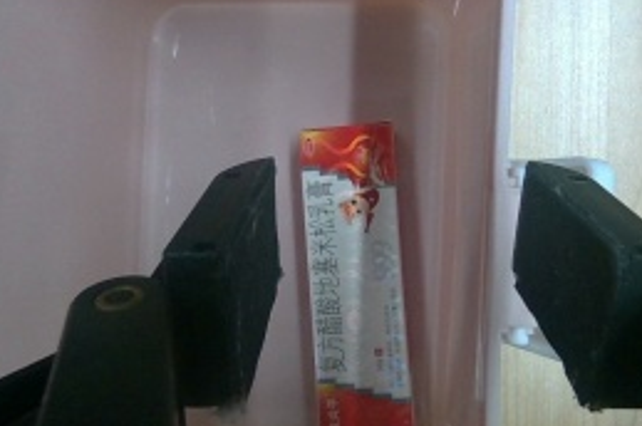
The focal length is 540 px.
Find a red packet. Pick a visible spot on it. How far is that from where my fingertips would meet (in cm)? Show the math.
Where the fingertips would meet: at (395, 222), depth ≈ 11.4 cm
Red packet: at (348, 157), depth ≈ 22.9 cm
Forward = object depth - fingertip depth = 22.9 - 11.4 = 11.5 cm
Right of the fingertips ≈ -1.0 cm
Down from the fingertips ≈ -2.0 cm
Straight-line distance = √(forward² + right² + down²) = √(11.5² + (-1.0)² + (-2.0)²) = 11.7 cm
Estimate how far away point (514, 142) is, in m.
0.247
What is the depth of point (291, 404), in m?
0.252
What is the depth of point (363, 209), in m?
0.227
